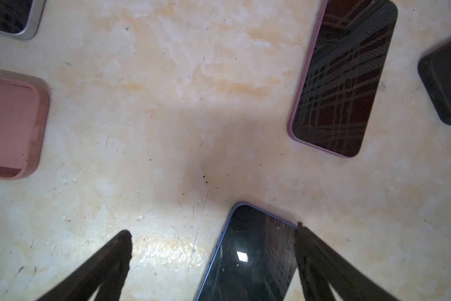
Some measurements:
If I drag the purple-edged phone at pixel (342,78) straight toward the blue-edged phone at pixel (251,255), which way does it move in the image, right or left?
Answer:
left
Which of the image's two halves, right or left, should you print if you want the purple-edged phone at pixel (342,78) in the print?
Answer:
right
